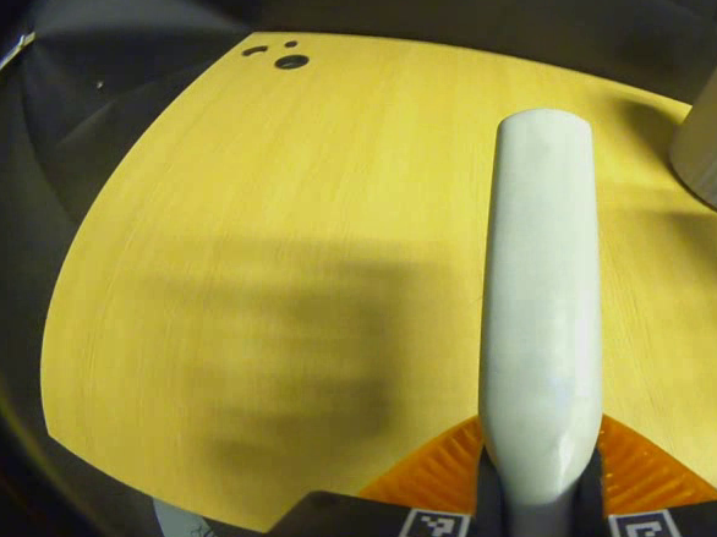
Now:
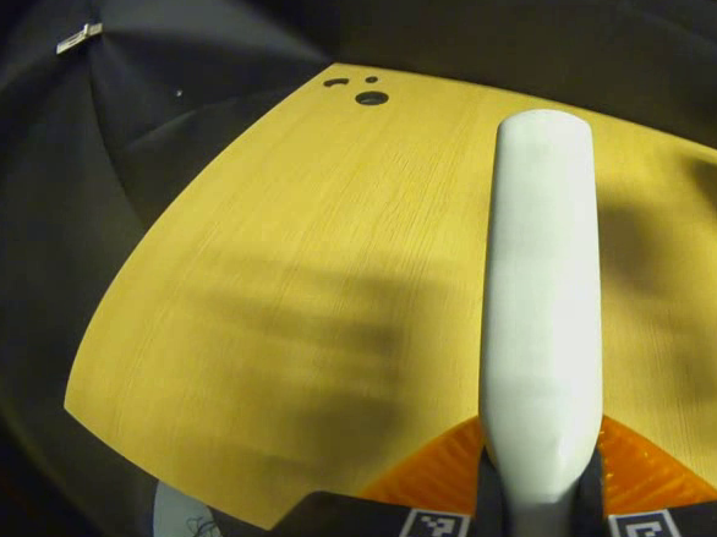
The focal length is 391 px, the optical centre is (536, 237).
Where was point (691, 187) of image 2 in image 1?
[624, 129]
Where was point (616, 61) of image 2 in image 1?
[541, 9]
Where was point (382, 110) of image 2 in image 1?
[302, 73]
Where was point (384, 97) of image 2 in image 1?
[304, 60]
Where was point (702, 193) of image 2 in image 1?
[636, 134]
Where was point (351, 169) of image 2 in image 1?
[275, 136]
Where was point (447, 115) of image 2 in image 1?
[368, 73]
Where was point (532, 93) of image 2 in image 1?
[455, 44]
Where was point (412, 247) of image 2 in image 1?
[344, 210]
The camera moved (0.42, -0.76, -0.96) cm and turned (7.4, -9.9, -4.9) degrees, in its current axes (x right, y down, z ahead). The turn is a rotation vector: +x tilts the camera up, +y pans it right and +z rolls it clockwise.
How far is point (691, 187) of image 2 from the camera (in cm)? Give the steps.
Same point in image 1: (624, 129)
Lens distortion: too large to triangulate
Depth ≈ 57.3 cm
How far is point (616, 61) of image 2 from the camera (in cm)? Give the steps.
Same point in image 1: (541, 9)
Lens distortion: too large to triangulate
Depth ≈ 56.7 cm
